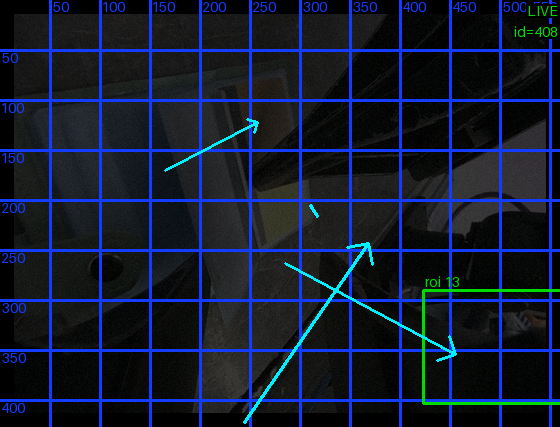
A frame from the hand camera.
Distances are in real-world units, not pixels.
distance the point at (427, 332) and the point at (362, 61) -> Approx. 4.3 inches
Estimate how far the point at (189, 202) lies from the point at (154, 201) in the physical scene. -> Approx. 1.1 inches
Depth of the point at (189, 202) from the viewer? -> Approx. 4.8 inches
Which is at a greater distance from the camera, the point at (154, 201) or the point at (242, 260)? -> The point at (242, 260)
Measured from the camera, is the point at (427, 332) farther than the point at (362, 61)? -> No
